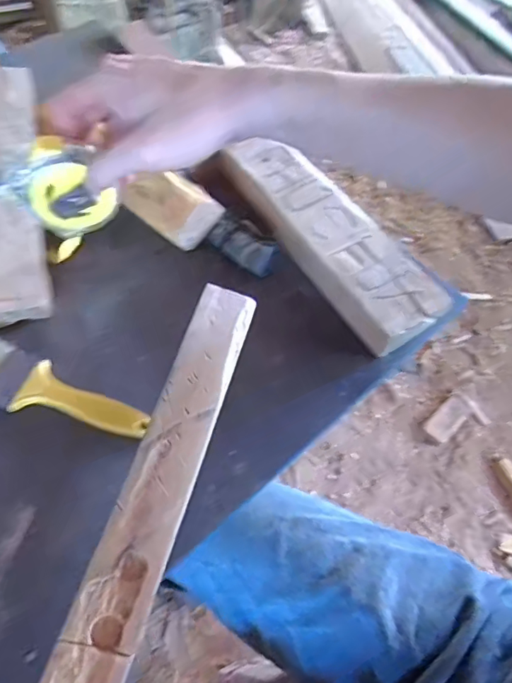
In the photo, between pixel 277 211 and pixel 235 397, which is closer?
pixel 235 397

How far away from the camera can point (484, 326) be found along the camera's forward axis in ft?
4.459

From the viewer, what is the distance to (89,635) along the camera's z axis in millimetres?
265

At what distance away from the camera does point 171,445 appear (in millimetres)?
315

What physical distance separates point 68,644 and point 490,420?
44.43 inches

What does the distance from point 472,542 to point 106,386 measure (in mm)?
943

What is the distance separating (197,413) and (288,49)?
6.323 feet

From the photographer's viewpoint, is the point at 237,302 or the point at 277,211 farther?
the point at 277,211

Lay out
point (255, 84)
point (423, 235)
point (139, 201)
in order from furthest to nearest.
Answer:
point (423, 235)
point (139, 201)
point (255, 84)

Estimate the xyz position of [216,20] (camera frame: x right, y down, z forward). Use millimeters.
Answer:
(-114, -916, 1422)

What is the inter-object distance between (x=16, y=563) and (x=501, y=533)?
1022 mm

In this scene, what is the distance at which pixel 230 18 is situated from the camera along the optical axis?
5.838ft

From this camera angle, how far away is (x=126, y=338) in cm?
44.0

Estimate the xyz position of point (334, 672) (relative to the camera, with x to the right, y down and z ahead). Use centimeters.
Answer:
(6.9, 29.4, 44.3)

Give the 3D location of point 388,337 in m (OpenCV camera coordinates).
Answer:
(0.108, -0.003, 0.408)

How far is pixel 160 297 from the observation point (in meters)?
0.463

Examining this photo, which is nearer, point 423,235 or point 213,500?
point 213,500

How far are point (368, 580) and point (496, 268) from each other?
1275 millimetres

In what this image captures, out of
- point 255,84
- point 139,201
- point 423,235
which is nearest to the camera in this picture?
point 255,84

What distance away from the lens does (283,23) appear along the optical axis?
188.1 cm

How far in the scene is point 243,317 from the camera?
1.202 ft

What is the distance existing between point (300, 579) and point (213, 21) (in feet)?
4.890

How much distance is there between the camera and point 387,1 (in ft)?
6.225
